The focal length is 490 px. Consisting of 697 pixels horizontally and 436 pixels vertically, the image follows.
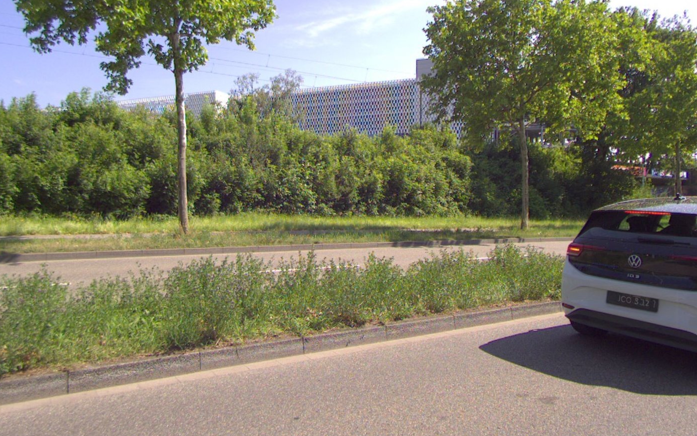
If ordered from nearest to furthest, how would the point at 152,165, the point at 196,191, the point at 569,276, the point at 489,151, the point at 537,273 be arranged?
1. the point at 569,276
2. the point at 537,273
3. the point at 152,165
4. the point at 196,191
5. the point at 489,151

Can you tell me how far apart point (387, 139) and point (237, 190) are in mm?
12812

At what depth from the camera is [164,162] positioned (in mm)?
24252

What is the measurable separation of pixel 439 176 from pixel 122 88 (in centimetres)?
2625

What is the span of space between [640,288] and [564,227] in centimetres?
97

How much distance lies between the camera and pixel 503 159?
44588mm

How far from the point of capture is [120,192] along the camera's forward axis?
21.8 metres

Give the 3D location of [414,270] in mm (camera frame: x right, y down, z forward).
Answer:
(870, 668, 6708)

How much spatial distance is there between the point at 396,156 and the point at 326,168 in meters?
5.28

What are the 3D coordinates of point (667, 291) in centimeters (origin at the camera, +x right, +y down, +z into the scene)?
(256, 56, 423)

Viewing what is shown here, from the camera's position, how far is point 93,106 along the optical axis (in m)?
26.8

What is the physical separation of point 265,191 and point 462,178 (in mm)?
16604

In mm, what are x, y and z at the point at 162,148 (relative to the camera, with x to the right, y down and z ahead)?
(-9998, -3601, 25514)

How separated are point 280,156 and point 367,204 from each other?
6604 mm

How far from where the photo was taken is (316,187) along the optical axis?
29.4 meters

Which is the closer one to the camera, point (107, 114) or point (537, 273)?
point (537, 273)

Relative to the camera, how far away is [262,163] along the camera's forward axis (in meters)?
30.3

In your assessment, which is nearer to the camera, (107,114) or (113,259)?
(113,259)

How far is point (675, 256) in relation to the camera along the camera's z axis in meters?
4.26

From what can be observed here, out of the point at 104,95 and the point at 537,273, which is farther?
the point at 104,95

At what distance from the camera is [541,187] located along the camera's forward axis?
4262 cm

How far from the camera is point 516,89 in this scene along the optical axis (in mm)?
20951

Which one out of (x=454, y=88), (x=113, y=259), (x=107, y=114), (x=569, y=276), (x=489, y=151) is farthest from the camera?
(x=489, y=151)
